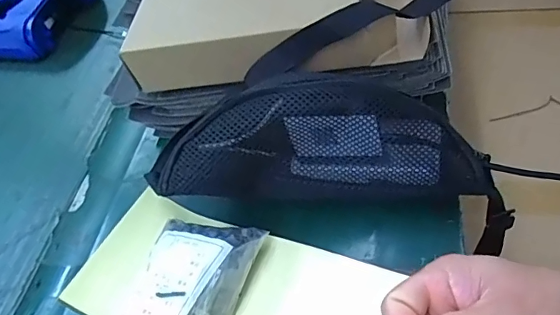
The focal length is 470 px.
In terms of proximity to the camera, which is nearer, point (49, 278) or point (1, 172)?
point (49, 278)

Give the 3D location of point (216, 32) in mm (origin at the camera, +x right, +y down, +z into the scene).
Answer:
(-69, -141, 552)

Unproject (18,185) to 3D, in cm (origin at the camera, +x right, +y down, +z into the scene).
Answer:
(-28.5, 3.1, 57.7)

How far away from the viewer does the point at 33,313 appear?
457mm

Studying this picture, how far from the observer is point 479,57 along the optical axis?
0.878m

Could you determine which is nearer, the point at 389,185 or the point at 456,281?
the point at 456,281

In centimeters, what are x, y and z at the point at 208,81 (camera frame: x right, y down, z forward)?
(-7.0, -7.7, 49.6)

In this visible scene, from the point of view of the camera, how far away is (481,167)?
1.243 ft

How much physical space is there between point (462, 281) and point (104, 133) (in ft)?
1.521

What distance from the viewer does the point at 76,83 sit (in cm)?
68.5

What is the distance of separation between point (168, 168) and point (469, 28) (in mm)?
667

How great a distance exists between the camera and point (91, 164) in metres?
0.565

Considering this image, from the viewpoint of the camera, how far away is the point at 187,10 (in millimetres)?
542

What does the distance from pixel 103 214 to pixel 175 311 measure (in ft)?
0.649

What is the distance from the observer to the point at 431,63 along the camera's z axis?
44.7cm

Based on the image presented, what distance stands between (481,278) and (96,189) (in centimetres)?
42.2

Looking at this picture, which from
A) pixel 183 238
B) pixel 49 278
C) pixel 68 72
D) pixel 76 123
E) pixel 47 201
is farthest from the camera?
pixel 68 72

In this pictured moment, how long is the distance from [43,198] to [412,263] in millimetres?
400

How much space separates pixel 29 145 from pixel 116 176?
0.482 feet

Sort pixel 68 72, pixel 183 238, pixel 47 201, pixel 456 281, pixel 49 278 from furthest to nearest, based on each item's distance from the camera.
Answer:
1. pixel 68 72
2. pixel 47 201
3. pixel 49 278
4. pixel 183 238
5. pixel 456 281

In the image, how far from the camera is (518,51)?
0.845m

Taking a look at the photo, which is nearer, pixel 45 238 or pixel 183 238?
pixel 183 238

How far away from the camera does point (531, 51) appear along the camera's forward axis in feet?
2.738
